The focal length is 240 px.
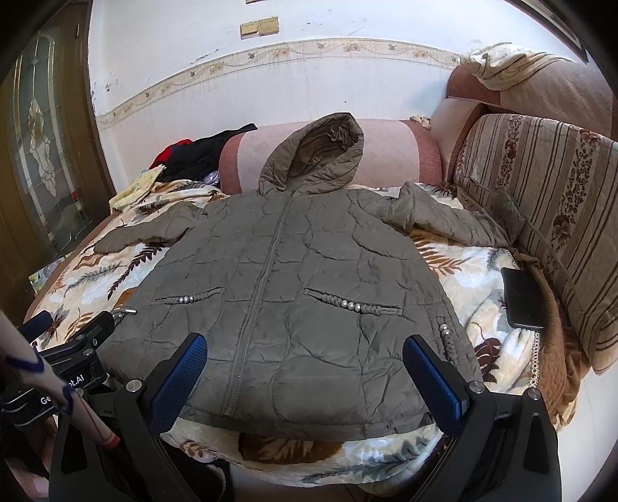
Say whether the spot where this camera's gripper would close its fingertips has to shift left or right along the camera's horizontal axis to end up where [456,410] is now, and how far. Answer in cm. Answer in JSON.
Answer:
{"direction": "right", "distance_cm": 4.8}

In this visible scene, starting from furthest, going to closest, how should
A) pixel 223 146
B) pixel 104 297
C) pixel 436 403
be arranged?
1. pixel 223 146
2. pixel 104 297
3. pixel 436 403

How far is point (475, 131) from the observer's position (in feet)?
1.749

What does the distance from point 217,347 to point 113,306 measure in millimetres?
306

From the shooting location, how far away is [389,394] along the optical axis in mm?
206

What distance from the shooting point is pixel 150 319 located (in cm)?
30.7

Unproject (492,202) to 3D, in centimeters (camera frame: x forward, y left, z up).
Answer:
(49.5, -52.5, 17.8)

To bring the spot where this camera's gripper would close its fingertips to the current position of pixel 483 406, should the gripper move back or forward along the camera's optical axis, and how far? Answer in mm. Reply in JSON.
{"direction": "back", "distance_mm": 79}

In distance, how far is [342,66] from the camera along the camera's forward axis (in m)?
0.730

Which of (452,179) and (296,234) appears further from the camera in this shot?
(452,179)

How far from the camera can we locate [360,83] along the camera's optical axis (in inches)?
30.35

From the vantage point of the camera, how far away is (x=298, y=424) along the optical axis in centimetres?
20.1

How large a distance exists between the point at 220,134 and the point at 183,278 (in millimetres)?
829

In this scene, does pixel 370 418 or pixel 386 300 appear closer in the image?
pixel 370 418

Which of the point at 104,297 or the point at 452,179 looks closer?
the point at 104,297

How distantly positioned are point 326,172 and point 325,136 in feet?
0.388

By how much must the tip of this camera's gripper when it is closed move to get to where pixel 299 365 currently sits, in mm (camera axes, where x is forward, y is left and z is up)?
(117, 7, -72)

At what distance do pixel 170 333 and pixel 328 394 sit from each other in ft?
0.735

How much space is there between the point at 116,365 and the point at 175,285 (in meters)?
0.180

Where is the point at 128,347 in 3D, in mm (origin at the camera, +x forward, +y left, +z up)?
(260, 257, -118)

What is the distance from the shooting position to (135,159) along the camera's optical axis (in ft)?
3.385

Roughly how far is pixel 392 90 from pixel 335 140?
1.654ft

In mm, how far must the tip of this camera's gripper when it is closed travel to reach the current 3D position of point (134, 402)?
95

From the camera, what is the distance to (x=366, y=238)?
17.22 inches

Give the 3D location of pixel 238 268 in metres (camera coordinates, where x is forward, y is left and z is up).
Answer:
(0.401, 0.115, -0.004)

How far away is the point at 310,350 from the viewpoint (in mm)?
260

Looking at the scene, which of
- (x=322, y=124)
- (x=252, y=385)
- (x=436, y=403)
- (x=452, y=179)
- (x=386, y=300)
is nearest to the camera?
(x=436, y=403)
